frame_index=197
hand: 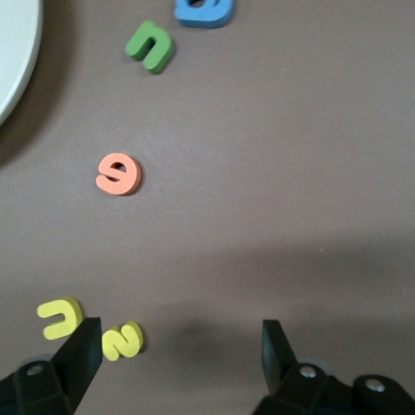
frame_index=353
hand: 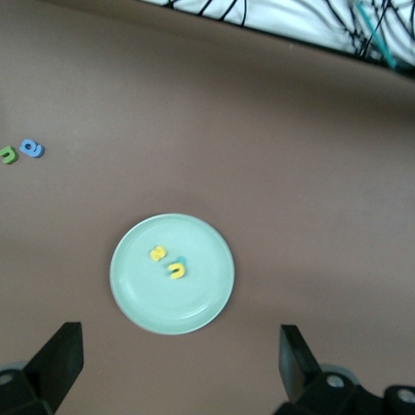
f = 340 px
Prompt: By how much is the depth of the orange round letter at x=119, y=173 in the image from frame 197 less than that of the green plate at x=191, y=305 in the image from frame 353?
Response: 35.9 cm.

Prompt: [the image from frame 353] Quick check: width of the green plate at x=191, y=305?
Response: 20.2 cm.

